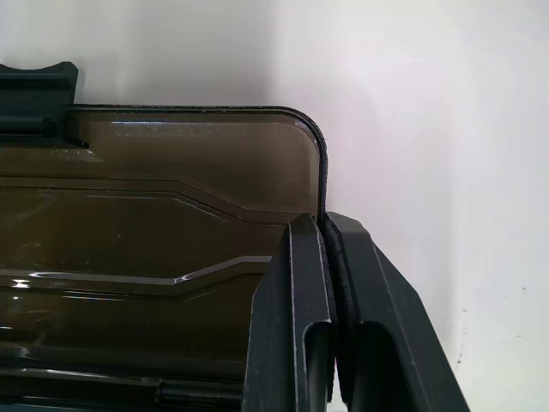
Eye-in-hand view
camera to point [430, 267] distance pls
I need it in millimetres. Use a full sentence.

In camera coordinates, point [430, 267] has a depth of 114 mm.

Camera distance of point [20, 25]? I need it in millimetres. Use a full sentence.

In this image, the depth of point [20, 25] is roughly 132 mm.

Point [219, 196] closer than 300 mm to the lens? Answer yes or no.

yes

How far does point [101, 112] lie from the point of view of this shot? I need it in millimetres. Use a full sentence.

The z-distance from the camera to point [101, 112] is 110 mm.

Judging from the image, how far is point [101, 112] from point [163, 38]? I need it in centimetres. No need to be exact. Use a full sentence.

Point [101, 112] and point [163, 38] sit about 4 cm from each other.

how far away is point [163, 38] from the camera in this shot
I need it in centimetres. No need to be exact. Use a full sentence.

Point [163, 38] appears at a camera distance of 13 cm.

